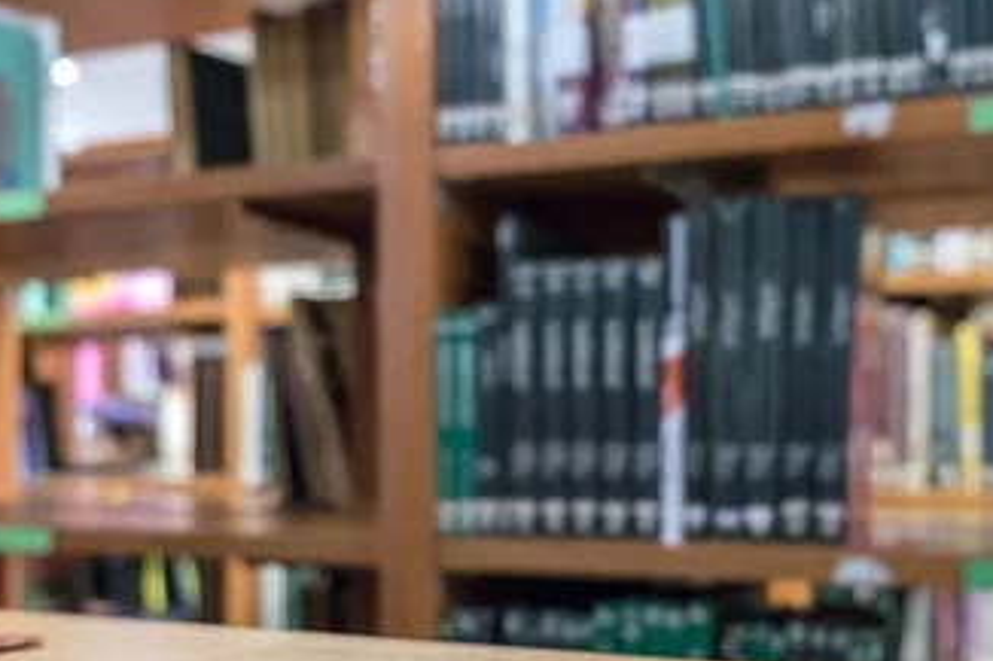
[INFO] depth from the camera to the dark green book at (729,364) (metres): 1.87
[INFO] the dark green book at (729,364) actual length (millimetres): 280
